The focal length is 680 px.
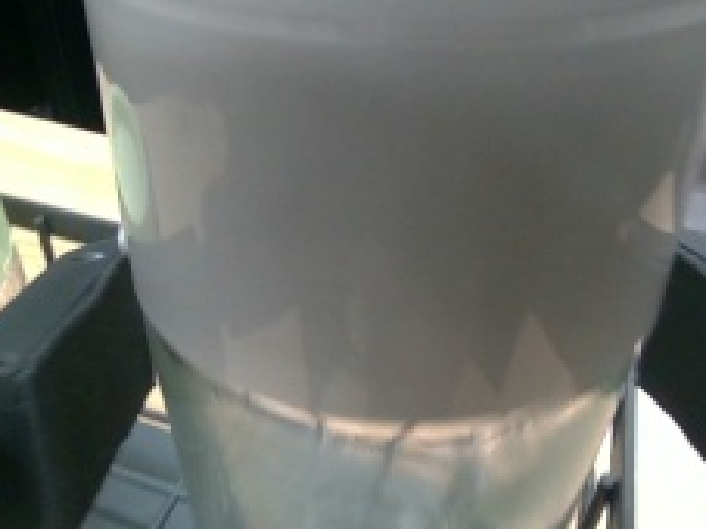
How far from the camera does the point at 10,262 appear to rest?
0.16m

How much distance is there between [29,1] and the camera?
48.19 inches

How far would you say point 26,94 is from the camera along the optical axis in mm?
1490

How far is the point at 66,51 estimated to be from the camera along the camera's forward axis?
1308 mm

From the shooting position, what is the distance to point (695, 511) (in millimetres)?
230

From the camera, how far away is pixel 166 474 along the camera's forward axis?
220 millimetres

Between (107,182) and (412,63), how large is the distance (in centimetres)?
36.5

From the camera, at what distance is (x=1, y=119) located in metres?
0.43

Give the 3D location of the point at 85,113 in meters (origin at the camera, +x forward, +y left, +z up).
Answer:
(1.407, 0.568, 0.321)

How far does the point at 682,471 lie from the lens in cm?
24.2

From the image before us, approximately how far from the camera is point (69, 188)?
0.37 metres

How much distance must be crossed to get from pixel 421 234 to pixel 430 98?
0.44 inches

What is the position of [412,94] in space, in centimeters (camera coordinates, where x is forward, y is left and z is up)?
(4.6, -0.4, 1.2)

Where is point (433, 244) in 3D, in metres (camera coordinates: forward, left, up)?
(0.053, -0.006, 0.002)
